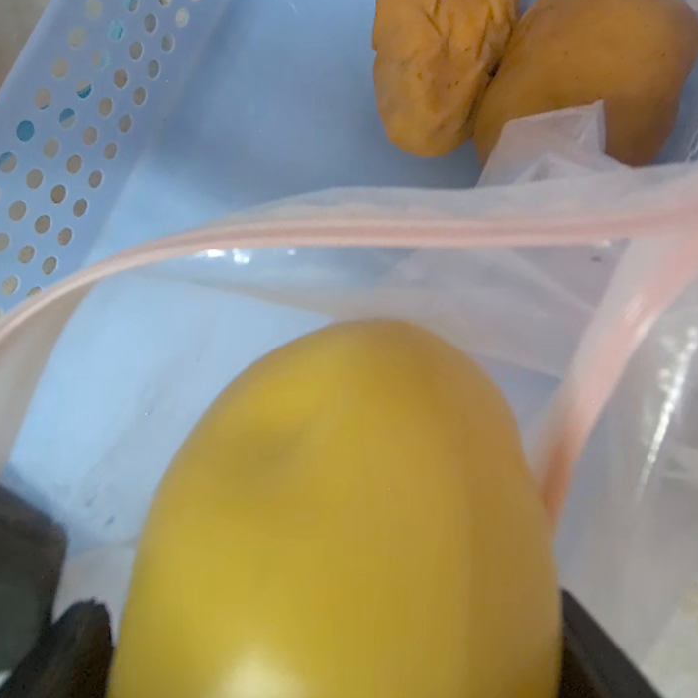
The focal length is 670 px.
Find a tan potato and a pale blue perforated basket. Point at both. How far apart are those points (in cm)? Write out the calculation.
Tan potato: pixel (603, 42), depth ≈ 22.5 cm
Pale blue perforated basket: pixel (187, 99), depth ≈ 34.1 cm
Gap across the image ≈ 16.4 cm
Depth gap = 34.1 - 22.5 = 11.6 cm
Distance = √(gap across the image² + depth gap²) = √(16.4² + 11.6²) = 20.1 cm
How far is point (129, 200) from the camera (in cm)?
33.4
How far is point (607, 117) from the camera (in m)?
0.219
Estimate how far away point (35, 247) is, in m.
0.302
